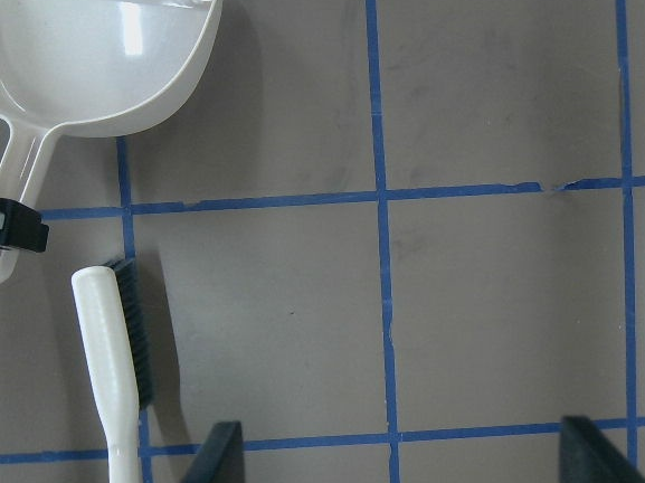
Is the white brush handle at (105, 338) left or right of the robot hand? left
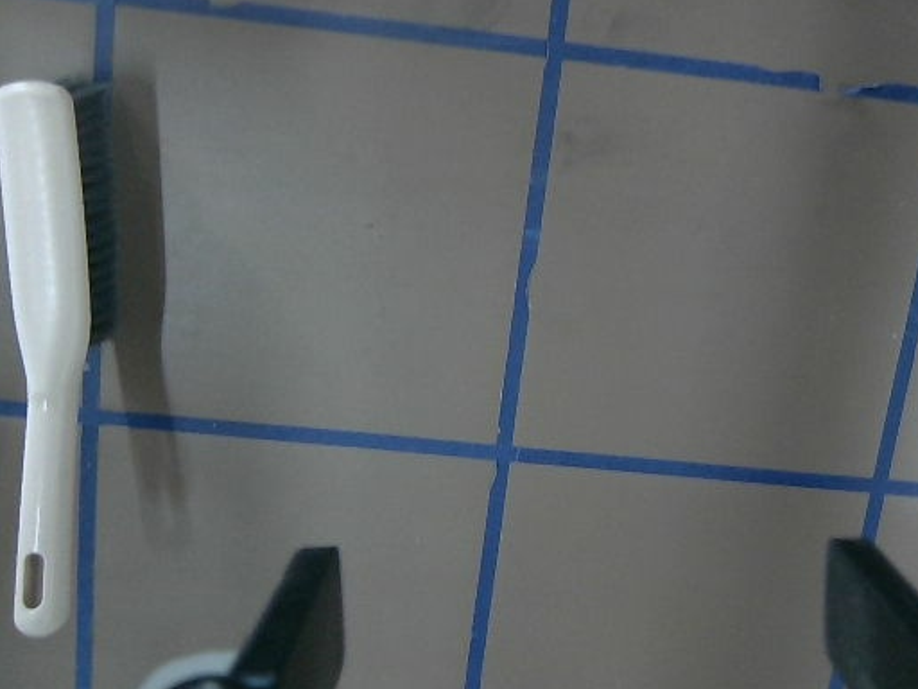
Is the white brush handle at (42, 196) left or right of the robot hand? left
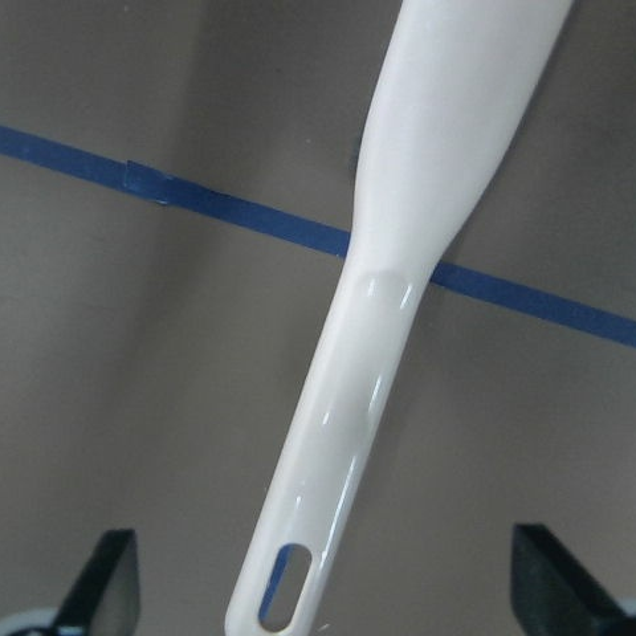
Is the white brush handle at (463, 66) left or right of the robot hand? right
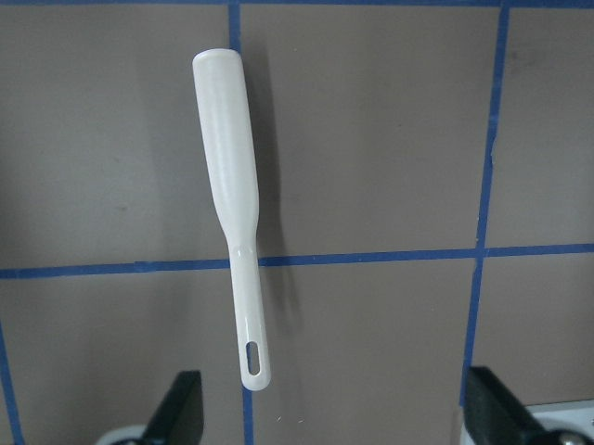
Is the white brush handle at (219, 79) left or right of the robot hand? left
